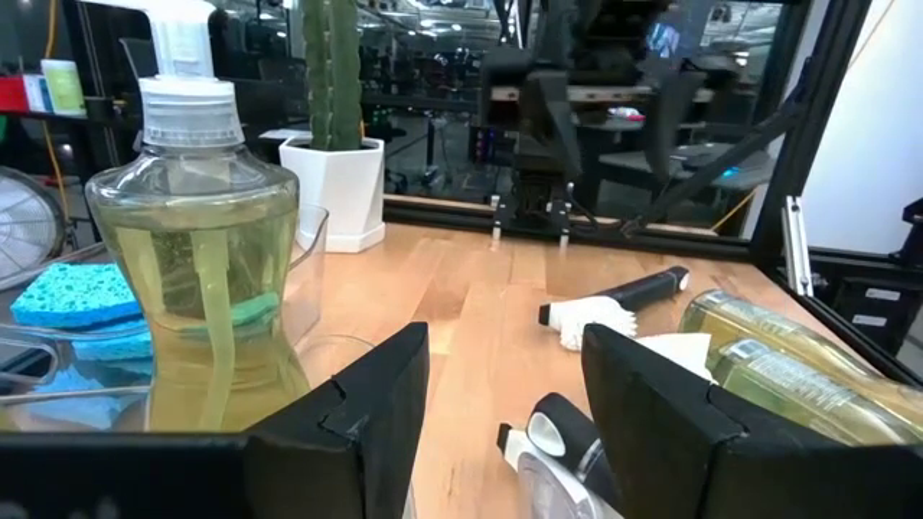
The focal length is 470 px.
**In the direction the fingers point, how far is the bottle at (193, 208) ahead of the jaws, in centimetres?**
Close to 4.4 cm.

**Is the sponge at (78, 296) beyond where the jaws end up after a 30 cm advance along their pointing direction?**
Nope

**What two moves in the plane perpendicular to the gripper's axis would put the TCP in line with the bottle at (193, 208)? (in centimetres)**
Move the gripper 9.4 cm to the left and 2.3 cm up.

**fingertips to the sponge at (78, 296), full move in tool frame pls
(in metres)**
The hand-frame displacement from the fingertips to the sponge at (78, 296) is 0.273 m to the left, 0.072 m down and 0.189 m forward.

